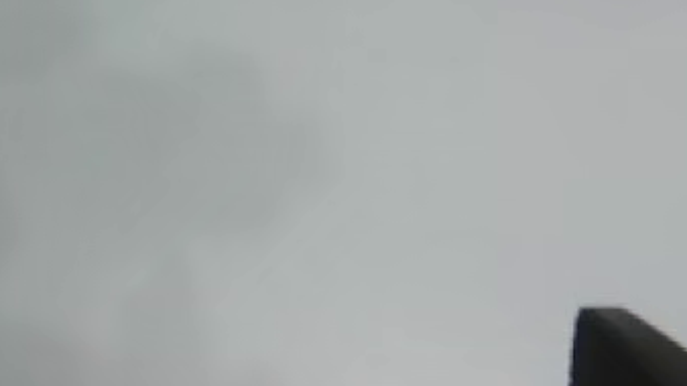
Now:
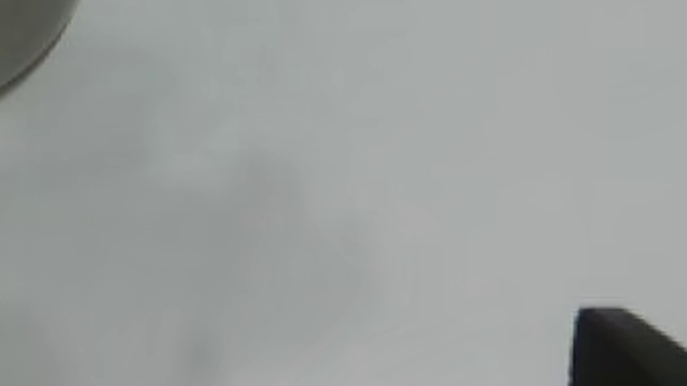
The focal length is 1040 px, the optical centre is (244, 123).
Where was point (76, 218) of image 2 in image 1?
out of view
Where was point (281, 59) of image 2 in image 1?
out of view
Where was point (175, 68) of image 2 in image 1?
out of view
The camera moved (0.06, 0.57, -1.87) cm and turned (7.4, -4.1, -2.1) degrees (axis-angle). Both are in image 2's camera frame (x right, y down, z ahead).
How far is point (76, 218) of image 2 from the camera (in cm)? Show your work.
Same point in image 1: out of view, so can't triangulate
Depth ~ 40.9 cm
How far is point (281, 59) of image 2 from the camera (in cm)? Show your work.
Same point in image 1: out of view, so can't triangulate
Depth ~ 46.5 cm
